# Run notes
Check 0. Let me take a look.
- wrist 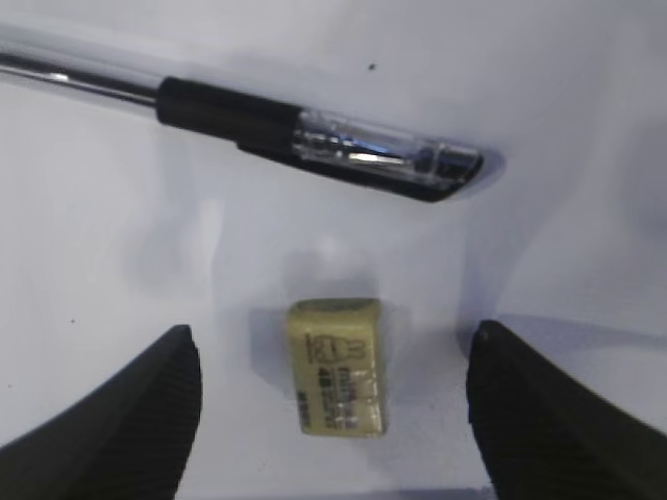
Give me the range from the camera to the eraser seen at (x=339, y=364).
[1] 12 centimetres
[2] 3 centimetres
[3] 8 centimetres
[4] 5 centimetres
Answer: 1
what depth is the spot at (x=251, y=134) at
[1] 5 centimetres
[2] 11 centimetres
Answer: 2
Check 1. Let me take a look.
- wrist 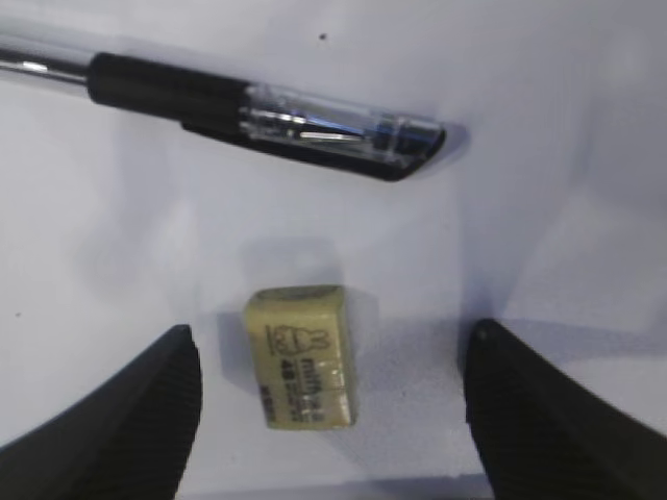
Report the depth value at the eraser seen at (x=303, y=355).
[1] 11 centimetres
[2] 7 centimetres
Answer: 1
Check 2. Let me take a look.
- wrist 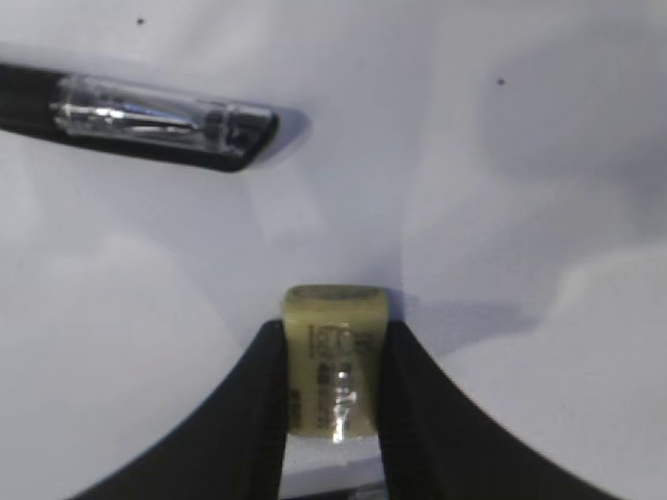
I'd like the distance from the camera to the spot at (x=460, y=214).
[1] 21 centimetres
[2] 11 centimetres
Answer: 2
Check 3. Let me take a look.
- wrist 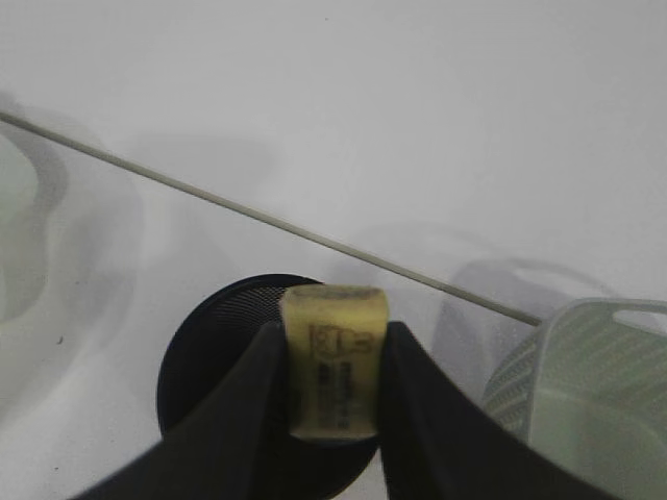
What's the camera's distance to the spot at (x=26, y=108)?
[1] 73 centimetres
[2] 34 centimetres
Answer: 2
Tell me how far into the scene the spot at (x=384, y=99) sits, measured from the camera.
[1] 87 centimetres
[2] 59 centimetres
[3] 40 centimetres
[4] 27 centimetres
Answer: 3
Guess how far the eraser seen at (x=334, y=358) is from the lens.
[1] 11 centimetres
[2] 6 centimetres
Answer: 1
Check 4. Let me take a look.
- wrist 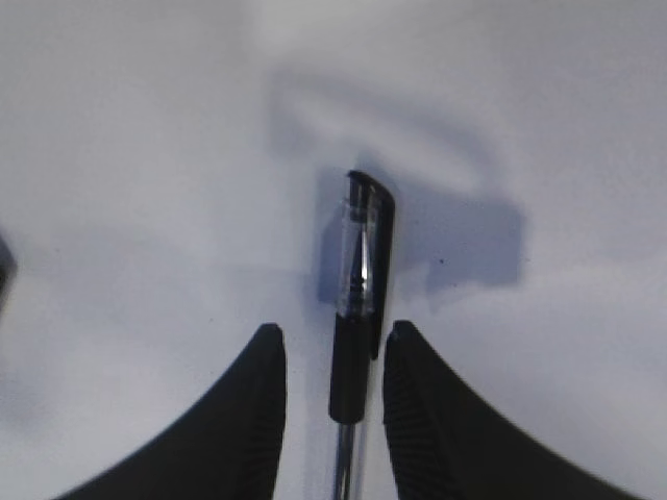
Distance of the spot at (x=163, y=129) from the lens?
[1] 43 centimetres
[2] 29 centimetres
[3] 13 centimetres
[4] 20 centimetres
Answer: 3
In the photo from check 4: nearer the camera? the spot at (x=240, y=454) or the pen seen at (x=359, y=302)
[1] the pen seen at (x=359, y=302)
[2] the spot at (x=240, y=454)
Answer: 2
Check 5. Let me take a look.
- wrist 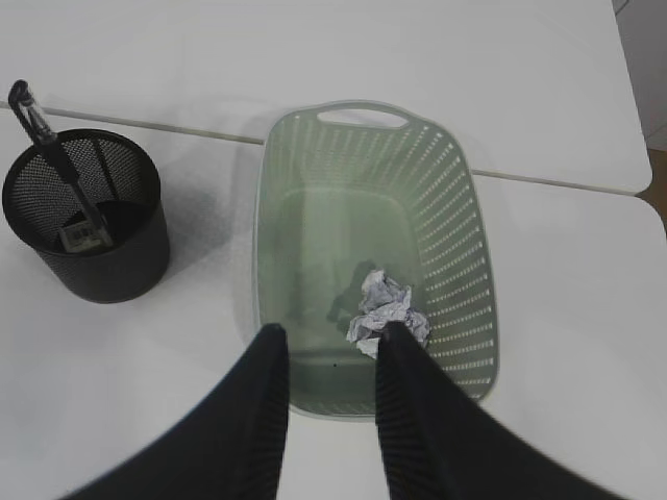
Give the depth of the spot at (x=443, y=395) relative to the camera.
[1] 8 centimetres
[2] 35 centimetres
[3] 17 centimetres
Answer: 1
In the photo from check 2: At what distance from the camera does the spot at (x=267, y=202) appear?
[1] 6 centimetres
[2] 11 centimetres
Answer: 2
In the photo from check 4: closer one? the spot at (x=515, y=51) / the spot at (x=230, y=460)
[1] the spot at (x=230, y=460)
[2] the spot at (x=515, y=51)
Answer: 1
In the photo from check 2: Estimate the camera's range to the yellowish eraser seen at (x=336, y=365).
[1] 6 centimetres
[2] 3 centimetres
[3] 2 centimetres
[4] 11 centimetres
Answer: 4
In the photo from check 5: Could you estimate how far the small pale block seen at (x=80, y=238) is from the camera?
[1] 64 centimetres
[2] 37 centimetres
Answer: 2
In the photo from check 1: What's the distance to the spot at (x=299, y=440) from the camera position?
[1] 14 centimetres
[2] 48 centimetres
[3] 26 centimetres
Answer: 1
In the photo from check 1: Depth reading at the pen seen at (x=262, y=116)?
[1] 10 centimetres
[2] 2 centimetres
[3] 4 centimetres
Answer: 1
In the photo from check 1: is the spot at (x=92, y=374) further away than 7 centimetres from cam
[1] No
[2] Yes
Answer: 2
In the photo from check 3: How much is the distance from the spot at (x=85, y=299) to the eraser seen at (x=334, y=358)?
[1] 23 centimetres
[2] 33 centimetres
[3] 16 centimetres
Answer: 1
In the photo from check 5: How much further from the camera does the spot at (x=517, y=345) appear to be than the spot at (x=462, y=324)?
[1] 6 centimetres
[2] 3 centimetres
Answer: 1
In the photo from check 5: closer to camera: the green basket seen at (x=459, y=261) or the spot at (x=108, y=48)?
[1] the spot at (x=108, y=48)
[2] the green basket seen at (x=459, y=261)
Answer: 2
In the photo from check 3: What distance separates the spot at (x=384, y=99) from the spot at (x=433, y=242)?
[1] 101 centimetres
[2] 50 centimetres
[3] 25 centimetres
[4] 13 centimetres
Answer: 4
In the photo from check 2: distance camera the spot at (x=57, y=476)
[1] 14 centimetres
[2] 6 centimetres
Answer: 1
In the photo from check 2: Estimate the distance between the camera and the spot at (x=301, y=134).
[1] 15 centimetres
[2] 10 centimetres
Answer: 2
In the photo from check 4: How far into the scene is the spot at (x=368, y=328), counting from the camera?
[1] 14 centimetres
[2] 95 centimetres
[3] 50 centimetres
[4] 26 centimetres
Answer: 1
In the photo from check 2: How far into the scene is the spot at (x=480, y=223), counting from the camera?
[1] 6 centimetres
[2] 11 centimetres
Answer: 2
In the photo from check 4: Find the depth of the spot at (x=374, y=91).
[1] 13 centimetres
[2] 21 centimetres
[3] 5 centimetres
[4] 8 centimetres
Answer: 1
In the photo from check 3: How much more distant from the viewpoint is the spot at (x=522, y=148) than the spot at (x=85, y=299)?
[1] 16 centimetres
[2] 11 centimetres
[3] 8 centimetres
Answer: 2
